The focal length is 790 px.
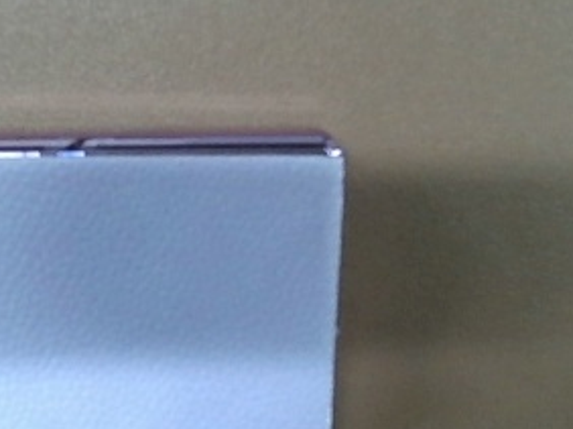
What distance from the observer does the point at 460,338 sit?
143mm

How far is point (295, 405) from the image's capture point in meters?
0.127

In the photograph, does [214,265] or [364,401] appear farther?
[364,401]

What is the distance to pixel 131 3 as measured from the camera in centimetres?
12.5

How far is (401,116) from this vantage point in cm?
13.5

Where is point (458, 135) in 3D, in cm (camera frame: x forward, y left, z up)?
(13.7, -2.8, 1.3)

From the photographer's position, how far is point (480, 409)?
14.6cm

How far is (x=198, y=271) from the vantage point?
0.395ft

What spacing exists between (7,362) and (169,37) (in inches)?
2.27

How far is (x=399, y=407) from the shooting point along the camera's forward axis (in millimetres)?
143

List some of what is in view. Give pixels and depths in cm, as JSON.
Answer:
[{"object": "phone", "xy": [92, 379], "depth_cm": 12.1}]

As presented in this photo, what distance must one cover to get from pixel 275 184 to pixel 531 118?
1.84 inches

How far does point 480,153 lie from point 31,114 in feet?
0.244

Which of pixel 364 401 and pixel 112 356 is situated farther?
pixel 364 401

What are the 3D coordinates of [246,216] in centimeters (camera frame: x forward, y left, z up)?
(12.0, 0.6, 0.0)

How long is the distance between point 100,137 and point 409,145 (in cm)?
5.1

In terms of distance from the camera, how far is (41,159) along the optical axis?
0.373 ft
